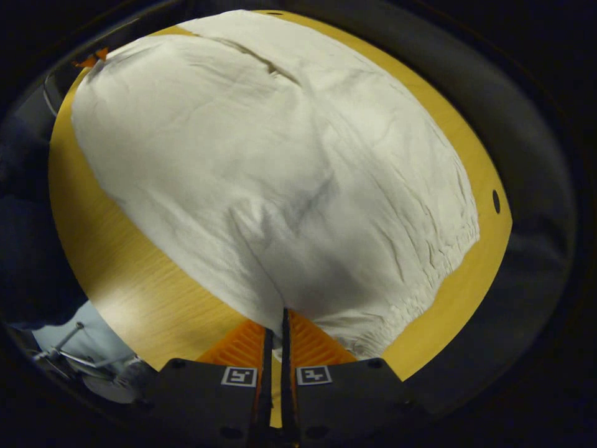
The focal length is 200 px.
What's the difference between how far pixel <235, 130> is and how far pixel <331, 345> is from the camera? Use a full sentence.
The front-to-back separation from pixel <331, 345> back to pixel <235, 130> is 2.0 inches.
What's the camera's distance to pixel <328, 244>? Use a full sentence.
The z-distance from the camera to pixel <328, 244> is 6.1 inches.
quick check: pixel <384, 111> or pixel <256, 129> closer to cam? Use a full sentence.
For pixel <384, 111> versus pixel <256, 129>, closer to the camera is pixel <256, 129>.
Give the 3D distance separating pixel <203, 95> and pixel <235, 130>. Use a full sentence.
As the crow flies, pixel <203, 95> to pixel <235, 130> is 2.8 inches.
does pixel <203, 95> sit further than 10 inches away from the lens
No
